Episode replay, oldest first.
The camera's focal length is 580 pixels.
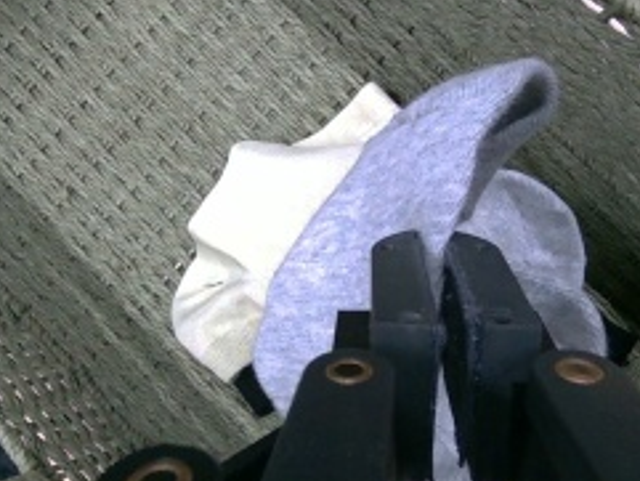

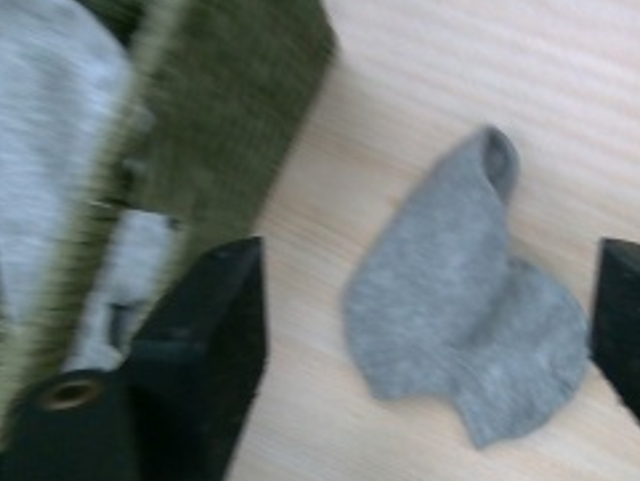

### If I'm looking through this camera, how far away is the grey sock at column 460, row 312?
The depth is 20.9 cm.

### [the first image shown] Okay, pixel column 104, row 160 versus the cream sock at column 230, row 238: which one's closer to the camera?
That would be the cream sock at column 230, row 238.

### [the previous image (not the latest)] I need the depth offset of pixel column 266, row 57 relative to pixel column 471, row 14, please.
It's 5.8 cm farther away.

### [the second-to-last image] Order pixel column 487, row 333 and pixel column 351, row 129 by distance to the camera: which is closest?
I'd say pixel column 487, row 333.

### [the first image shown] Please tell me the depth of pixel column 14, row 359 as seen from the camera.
27.5 cm or so.

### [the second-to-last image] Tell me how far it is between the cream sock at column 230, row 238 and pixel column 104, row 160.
It comes to 9.3 cm.

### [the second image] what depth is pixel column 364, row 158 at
Roughly 23.9 cm from the viewpoint.

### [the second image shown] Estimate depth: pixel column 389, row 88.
It's roughly 23.7 cm from the lens.

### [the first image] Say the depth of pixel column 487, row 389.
The depth is 7.7 cm.

